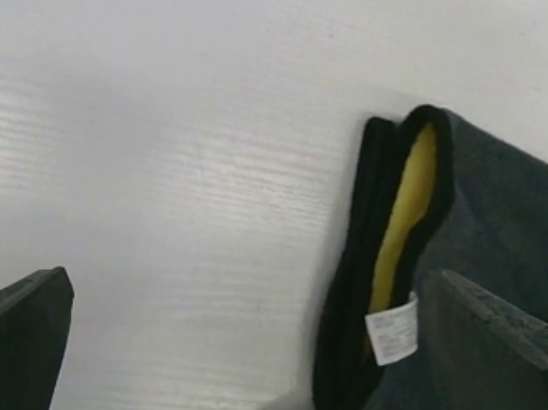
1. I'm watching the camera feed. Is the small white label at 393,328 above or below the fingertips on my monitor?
The small white label at 393,328 appears below the fingertips in the photo.
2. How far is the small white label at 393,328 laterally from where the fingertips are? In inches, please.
Looks like 2.2 in right.
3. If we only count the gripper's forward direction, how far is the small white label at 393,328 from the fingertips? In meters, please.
Approx. 0.049 m.
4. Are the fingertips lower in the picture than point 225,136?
Yes.
